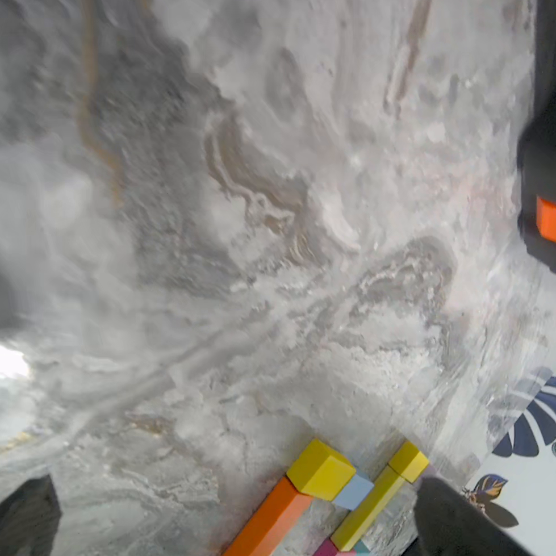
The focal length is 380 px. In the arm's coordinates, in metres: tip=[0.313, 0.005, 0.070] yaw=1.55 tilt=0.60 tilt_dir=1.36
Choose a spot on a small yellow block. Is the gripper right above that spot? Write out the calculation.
Small yellow block: pixel (321, 471)
Going straight down, the gripper lands at: (139, 351)
Offset right in the picture ≈ 0.100 m
Offset up in the picture ≈ -0.136 m
Picture right, in the arm's axes = (cos(yaw), sin(yaw)) = (cos(1.55), sin(1.55)) = (0.021, 1.000)
Picture up, in the arm's axes = (-sin(yaw), cos(yaw)) = (-1.000, 0.021)
Move = offset right · picture right + offset up · picture up = 0.100 · (0.021, 1.000) + (-0.136) · (-1.000, 0.021) = (0.138, 0.097) m
New position = tip + move = (0.313, 0.005) + (0.138, 0.097) = (0.451, 0.102) m
Length of the move = √(0.138² + 0.097²) = 0.169 m
Lined up (within 0.02 m)? 0.169 ≥ 0.02, so no
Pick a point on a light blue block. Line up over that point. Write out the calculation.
Light blue block: pixel (352, 494)
Going straight down, the gripper lands at: (139, 351)
Offset right in the picture ≈ 0.143 m
Offset up in the picture ≈ -0.203 m
Picture right, in the arm's axes = (cos(yaw), sin(yaw)) = (cos(1.55), sin(1.55)) = (0.021, 1.000)
Picture up, in the arm's axes = (-sin(yaw), cos(yaw)) = (-1.000, 0.021)
Move = offset right · picture right + offset up · picture up = 0.143 · (0.021, 1.000) + (-0.203) · (-1.000, 0.021) = (0.206, 0.139) m
New position = tip + move = (0.313, 0.005) + (0.206, 0.139) = (0.519, 0.144) m
Length of the move = √(0.206² + 0.139²) = 0.249 m
Already lined up (within 0.02 m)? 0.249 ≥ 0.02, so no
